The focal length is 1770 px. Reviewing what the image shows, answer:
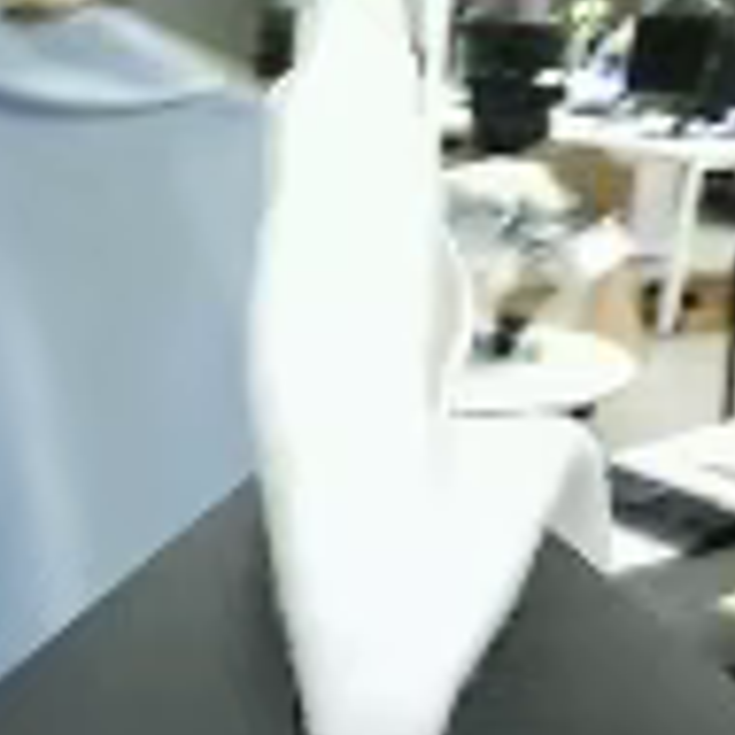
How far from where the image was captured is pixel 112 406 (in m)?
0.54

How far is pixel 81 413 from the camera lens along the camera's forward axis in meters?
0.54

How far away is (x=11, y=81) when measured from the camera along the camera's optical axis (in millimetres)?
599

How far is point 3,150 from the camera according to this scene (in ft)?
1.94

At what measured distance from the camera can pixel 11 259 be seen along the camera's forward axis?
566mm

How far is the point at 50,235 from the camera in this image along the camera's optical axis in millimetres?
573

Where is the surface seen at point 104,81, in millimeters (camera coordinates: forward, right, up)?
(612, -91, 100)

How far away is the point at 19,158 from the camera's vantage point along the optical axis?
588 millimetres

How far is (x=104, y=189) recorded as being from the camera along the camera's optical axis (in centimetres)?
58.3

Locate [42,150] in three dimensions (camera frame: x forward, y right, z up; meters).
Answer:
(0.590, -0.109, 0.073)

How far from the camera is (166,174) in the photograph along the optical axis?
1.927ft
